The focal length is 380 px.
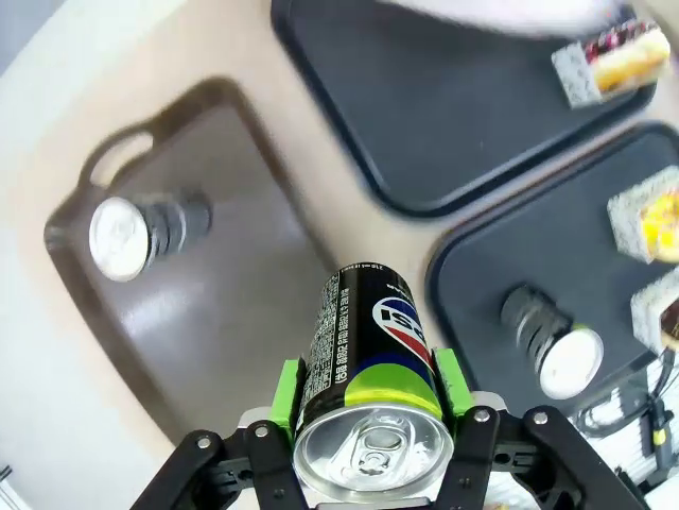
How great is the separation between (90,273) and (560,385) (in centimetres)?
47.1

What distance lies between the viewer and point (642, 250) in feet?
0.902

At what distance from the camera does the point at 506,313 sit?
32.9cm

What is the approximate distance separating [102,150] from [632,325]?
0.589m

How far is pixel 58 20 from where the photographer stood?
29.8 centimetres

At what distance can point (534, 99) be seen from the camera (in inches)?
11.58

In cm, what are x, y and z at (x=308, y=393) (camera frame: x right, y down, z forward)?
(-1.0, 4.4, 12.4)

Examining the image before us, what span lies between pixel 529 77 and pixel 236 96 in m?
0.265

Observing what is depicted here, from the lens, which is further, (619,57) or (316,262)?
(316,262)

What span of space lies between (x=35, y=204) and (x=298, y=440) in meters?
0.453

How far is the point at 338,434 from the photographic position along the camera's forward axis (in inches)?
4.25

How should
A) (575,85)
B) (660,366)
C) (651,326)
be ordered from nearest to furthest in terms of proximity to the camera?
(575,85), (651,326), (660,366)

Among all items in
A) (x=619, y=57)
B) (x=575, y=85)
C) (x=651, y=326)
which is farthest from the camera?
(x=651, y=326)

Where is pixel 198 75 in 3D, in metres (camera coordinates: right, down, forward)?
(-0.130, -0.171, 0.313)

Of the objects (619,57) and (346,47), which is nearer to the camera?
(619,57)

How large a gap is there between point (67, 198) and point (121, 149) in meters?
0.081

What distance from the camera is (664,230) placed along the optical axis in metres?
0.250

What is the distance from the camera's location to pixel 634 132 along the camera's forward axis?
290mm

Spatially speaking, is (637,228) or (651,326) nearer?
(637,228)

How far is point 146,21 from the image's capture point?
299 mm

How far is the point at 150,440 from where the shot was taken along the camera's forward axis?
438mm

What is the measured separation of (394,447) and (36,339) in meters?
0.544

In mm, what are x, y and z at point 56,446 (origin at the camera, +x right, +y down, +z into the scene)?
(-501, 329, 490)
